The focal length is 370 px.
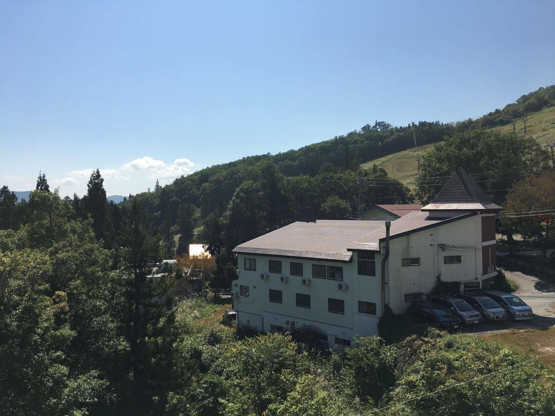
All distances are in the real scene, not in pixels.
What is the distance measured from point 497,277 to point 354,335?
40.6 ft

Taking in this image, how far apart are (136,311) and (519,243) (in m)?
37.5

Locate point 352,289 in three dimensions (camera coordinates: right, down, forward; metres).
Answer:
(4.42, 4.85, 21.83)

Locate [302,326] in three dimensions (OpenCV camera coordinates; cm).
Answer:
(167, 784, 2445)

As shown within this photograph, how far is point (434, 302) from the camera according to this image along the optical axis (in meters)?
20.8

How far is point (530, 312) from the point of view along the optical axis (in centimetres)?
1895

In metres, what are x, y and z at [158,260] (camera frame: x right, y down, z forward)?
(-6.73, 2.97, 20.80)

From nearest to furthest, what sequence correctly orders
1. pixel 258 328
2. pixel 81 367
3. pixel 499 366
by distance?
pixel 499 366
pixel 81 367
pixel 258 328

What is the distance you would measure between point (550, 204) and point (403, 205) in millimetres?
19359

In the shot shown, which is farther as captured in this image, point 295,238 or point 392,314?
point 295,238

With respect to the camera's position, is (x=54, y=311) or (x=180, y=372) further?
(x=180, y=372)

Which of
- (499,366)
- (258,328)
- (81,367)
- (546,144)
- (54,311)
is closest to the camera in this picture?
(499,366)

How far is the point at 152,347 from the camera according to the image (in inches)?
756

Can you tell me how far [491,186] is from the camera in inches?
1710

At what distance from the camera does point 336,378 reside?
1700 centimetres

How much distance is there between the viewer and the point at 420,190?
52625 mm

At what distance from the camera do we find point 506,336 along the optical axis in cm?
1670

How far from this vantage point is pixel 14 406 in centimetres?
1200

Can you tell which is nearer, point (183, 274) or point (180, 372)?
point (180, 372)

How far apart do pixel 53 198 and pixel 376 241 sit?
27.0 metres

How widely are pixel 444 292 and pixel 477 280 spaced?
9.55 ft

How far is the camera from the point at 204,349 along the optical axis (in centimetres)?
2417

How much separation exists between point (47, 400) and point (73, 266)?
1026cm
